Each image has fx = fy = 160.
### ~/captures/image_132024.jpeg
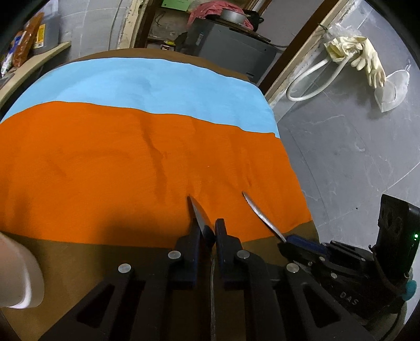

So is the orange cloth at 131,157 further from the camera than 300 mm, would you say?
no
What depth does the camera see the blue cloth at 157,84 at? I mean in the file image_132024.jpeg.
199 mm.
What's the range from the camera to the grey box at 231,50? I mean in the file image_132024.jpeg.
Its depth is about 722 mm.
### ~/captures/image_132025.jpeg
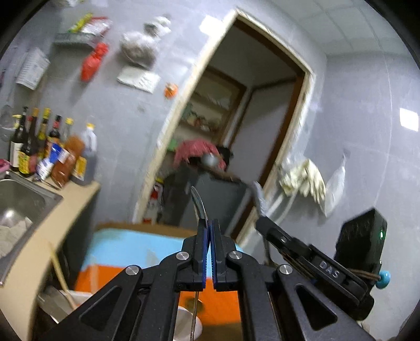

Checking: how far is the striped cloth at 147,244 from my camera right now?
Roughly 419 mm from the viewpoint.
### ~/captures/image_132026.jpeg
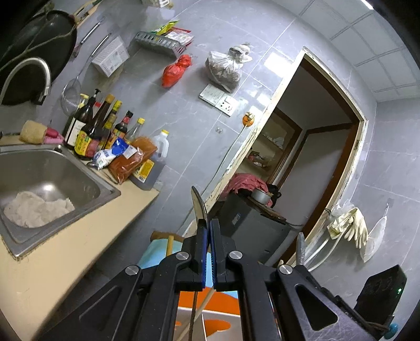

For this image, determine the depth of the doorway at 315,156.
1479 mm, roughly.
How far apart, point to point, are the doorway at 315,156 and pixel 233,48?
About 1456 mm, straight-line.
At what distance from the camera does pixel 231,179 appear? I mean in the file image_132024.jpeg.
About 178 mm from the camera.
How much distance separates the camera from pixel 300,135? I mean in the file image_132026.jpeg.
Maybe 1934 mm.
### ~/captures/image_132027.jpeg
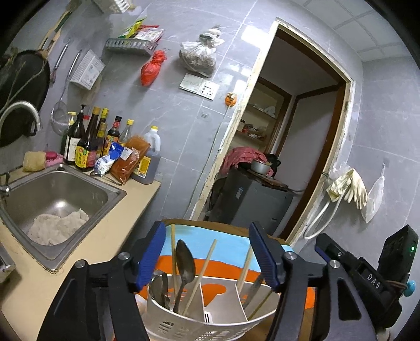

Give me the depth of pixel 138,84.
Around 631 mm.
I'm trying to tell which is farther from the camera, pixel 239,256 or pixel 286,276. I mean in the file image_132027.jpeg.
Pixel 239,256.
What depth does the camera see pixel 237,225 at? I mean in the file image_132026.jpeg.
Looks like 1189 mm.
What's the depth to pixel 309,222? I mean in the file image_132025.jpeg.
The depth is 788 mm.
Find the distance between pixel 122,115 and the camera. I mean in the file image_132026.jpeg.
Pixel 122,115 sits about 649 mm away.
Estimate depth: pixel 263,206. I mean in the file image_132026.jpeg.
Around 1396 mm.
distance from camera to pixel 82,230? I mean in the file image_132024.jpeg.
92 mm, roughly.
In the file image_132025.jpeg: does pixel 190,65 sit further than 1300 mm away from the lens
no
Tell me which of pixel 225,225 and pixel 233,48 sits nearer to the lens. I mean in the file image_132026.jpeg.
Pixel 233,48 is nearer the lens.
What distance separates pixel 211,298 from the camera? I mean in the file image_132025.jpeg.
334 mm, roughly.
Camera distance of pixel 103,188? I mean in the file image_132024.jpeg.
It's roughly 114 mm from the lens.
